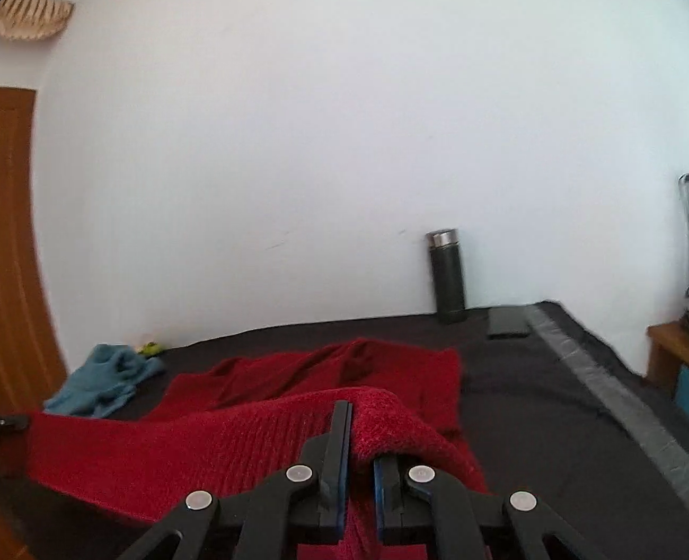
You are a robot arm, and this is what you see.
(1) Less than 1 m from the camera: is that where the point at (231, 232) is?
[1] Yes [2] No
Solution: 1
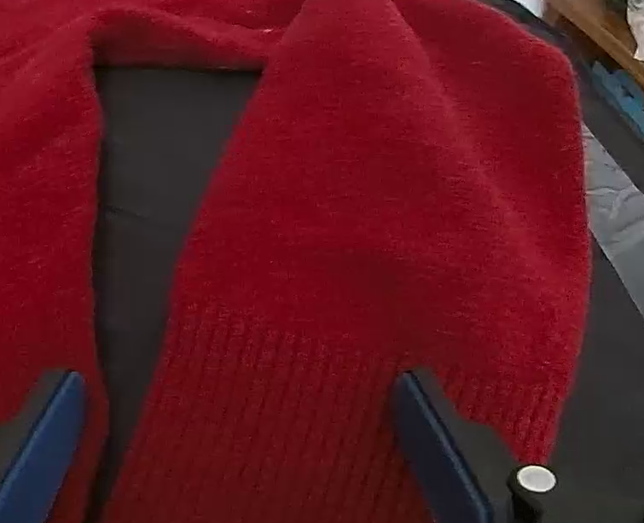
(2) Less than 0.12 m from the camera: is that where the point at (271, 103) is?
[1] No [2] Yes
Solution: 1
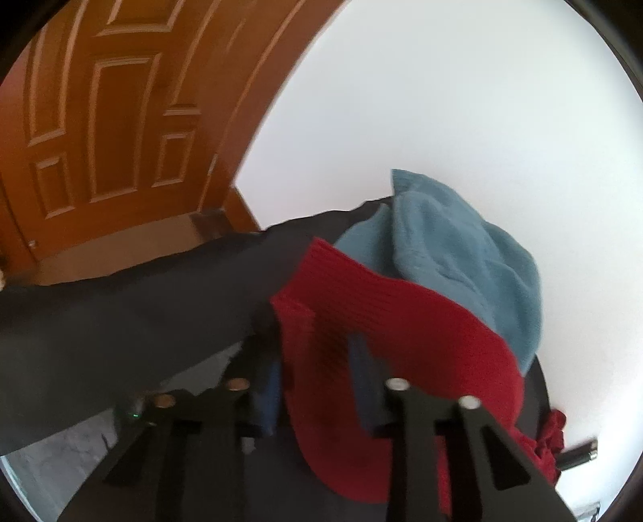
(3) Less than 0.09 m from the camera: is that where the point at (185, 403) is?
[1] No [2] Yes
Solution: 2
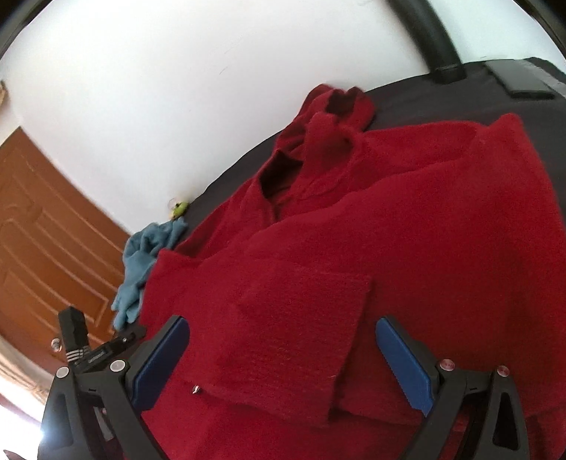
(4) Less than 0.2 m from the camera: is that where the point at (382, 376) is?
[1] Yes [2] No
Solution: 1
